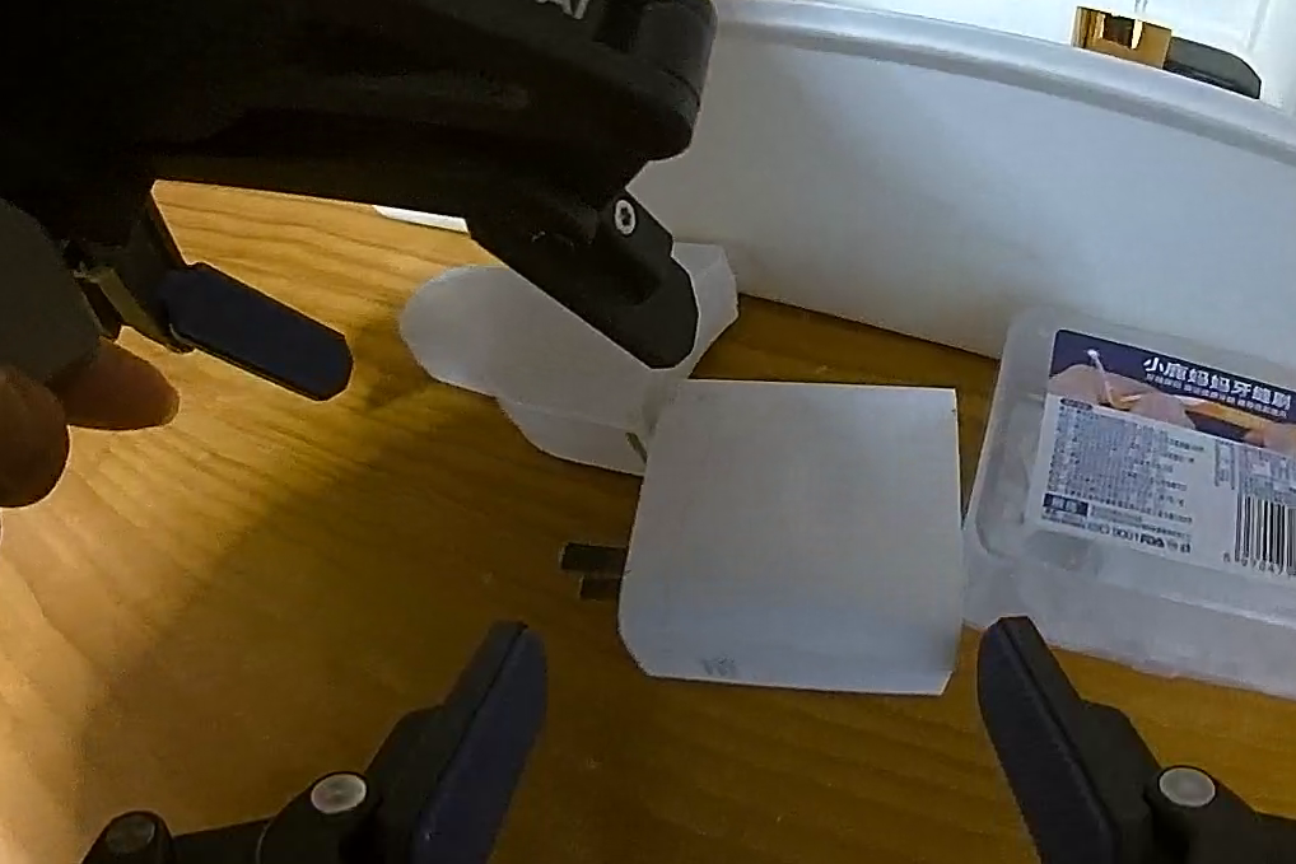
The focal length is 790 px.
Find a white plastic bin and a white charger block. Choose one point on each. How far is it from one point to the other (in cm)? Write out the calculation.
White plastic bin: at (913, 157), depth ≈ 13.7 cm
White charger block: at (792, 552), depth ≈ 12.4 cm
Offset across the image ≈ 7.3 cm
Depth offset = 13.7 − 12.4 = 1.3 cm
Distance = √(offset across the image² + depth offset²) = √(7.3² + 1.3²) = 7.4 cm
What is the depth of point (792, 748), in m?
0.13
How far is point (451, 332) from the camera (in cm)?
18.0
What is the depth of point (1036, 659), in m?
0.10
